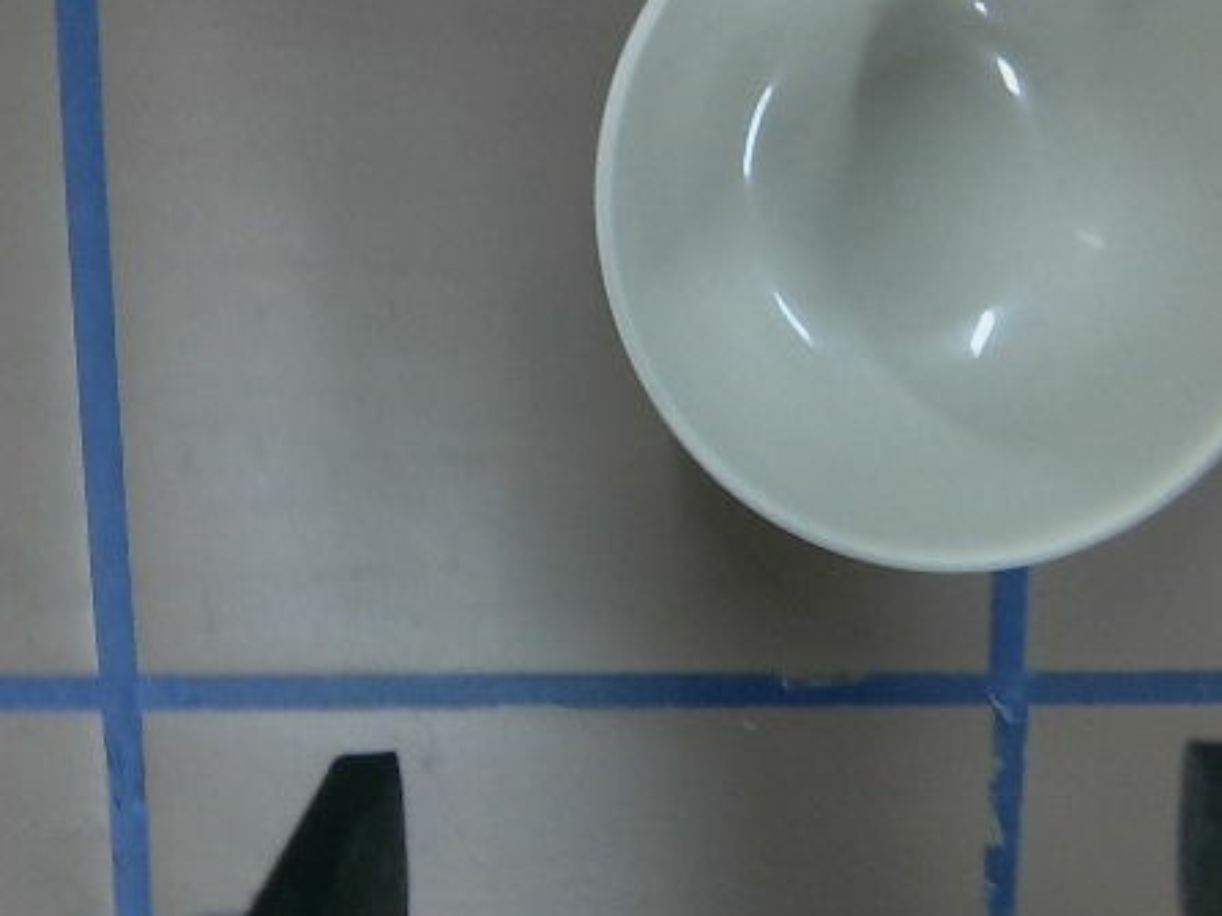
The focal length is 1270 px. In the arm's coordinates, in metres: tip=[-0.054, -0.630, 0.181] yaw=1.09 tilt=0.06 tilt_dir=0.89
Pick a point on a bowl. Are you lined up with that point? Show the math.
Bowl: at (960, 190)
Where the gripper would land: (697, 453)
Gap right in the picture ≈ 0.070 m
Gap up in the picture ≈ 0.068 m
Picture right, in the arm's axes = (cos(yaw), sin(yaw)) = (cos(1.09), sin(1.09)) = (0.462, 0.887)
Picture up, in the arm's axes = (-sin(yaw), cos(yaw)) = (-0.887, 0.462)
Move = gap right × picture right + gap up × picture up = 0.070 × (0.462, 0.887) + 0.068 × (-0.887, 0.462) = (-0.028, 0.094) m
New position = tip + move = (-0.054, -0.630) + (-0.028, 0.094) = (-0.082, -0.536) m
Distance to move = √((-0.028)² + 0.094²) = 0.098 m
Lined up (within 0.02 m)? 0.098 ≥ 0.02, so no
